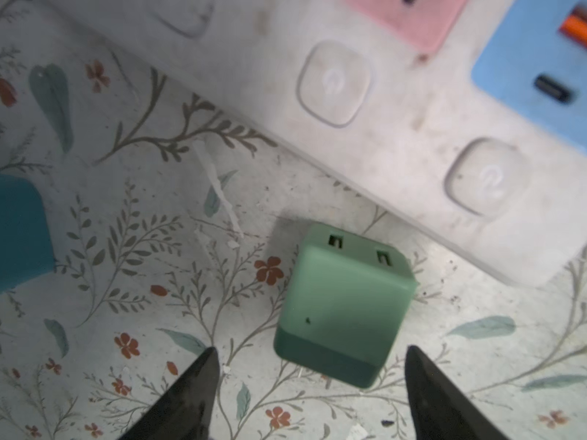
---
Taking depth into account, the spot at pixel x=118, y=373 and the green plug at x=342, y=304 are 16.3 cm apart.
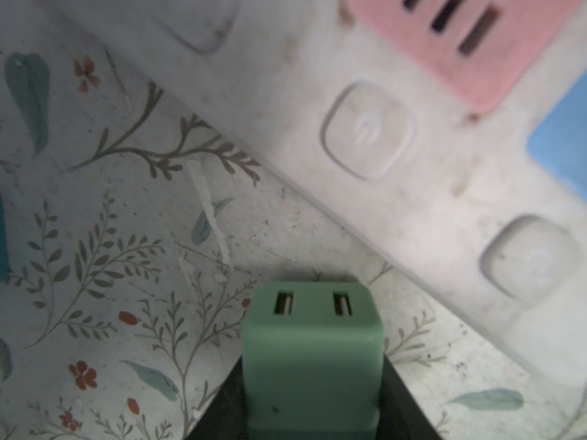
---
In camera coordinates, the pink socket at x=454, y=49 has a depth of 4.3 cm.
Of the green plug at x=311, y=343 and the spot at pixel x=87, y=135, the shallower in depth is the green plug at x=311, y=343.
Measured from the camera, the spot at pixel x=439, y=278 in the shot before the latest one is 9.6 cm away.
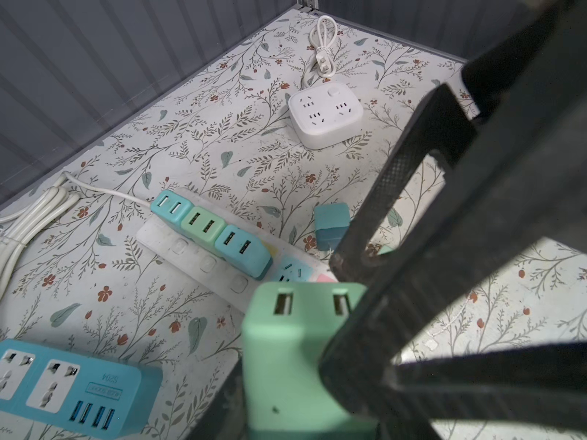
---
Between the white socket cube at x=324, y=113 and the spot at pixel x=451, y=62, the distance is 26.7 cm.
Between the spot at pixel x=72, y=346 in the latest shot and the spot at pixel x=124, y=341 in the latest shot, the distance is 5.7 cm.
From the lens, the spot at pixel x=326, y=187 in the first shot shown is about 9.7 cm away.
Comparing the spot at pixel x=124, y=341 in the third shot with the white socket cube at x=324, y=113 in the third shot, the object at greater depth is the white socket cube at x=324, y=113 in the third shot.
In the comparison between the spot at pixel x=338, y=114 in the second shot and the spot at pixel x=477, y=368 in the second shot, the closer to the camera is the spot at pixel x=338, y=114 in the second shot.
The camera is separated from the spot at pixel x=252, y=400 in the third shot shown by 7.1 cm.
